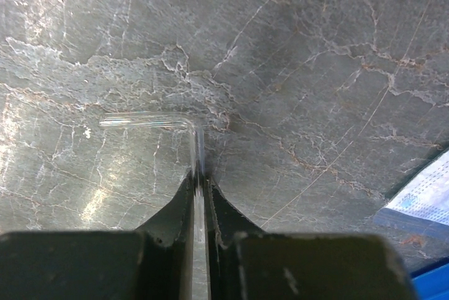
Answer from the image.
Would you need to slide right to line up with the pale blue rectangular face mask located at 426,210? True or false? True
